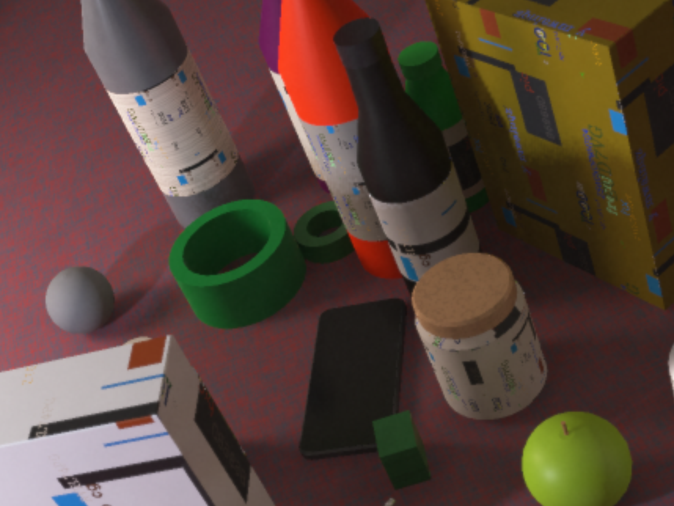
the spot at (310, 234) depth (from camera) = 39.3 inches.
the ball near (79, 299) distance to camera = 38.5 inches.
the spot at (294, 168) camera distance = 43.0 inches.
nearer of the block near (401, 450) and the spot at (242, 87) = The block near (401, 450).
